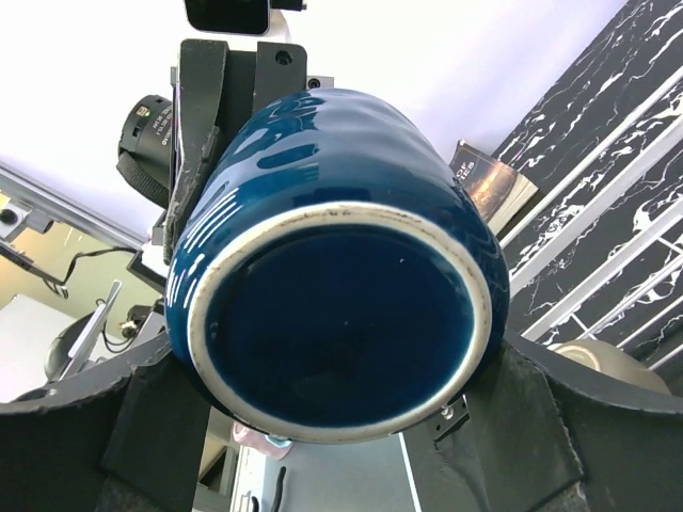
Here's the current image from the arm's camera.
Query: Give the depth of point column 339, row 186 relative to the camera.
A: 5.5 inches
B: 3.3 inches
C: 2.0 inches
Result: B
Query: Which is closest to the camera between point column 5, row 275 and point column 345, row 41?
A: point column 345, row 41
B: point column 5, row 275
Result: A
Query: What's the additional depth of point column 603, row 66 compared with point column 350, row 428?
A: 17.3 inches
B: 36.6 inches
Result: A
